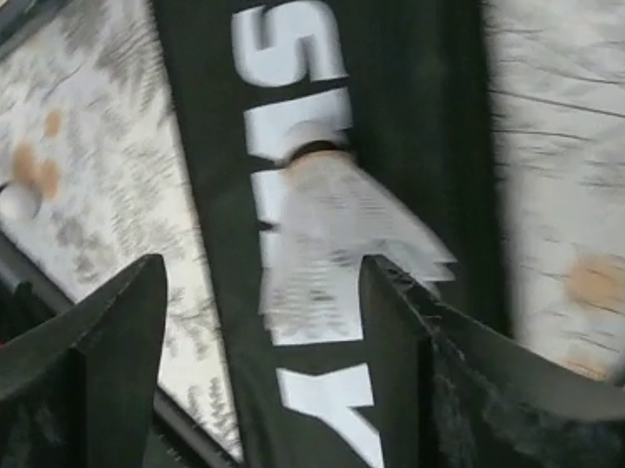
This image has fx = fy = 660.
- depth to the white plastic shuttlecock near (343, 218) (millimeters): 235
